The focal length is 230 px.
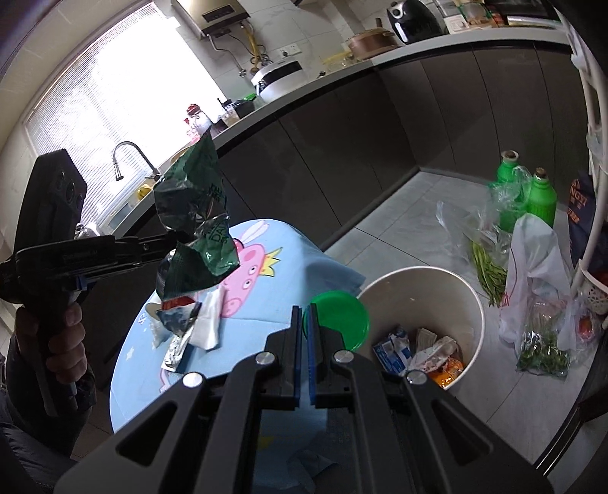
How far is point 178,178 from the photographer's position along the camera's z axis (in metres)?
0.12

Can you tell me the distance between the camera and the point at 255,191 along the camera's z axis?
1013mm

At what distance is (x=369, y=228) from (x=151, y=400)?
1210 mm

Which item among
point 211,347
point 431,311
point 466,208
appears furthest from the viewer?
point 466,208

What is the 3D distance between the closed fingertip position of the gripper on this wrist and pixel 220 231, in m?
0.07

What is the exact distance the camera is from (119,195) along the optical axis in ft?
3.90

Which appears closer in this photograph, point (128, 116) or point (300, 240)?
point (300, 240)

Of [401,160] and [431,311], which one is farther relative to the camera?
[401,160]

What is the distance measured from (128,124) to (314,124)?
4.038ft

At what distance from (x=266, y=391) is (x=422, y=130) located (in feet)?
4.76

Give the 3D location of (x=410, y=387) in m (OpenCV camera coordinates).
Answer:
(0.035, 0.044, 0.062)

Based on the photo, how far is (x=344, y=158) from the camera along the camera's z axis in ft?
3.72

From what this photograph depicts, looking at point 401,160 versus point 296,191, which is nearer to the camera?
point 296,191

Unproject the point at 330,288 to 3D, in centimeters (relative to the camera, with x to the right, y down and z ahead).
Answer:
(3.4, 4.8, 31.4)

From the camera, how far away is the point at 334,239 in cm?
129.1

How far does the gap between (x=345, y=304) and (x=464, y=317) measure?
0.924 ft

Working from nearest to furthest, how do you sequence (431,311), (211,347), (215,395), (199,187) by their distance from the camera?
(215,395)
(199,187)
(211,347)
(431,311)

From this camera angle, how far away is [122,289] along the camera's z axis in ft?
2.91

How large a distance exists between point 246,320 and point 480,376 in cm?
69.0

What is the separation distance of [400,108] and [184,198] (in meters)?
1.41

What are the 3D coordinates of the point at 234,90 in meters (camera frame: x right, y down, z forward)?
(-0.474, -1.089, 1.234)

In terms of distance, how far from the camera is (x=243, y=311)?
29.9 centimetres

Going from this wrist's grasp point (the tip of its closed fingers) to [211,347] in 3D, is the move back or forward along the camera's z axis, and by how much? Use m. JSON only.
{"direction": "forward", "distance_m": 0.140}

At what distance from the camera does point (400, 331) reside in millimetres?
380

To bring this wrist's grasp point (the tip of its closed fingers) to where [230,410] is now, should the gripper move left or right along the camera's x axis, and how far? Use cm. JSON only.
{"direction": "left", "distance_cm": 2.2}

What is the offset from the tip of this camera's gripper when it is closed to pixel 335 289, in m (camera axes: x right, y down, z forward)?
(0.042, 0.014, 0.195)

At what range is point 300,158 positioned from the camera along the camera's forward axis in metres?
1.04
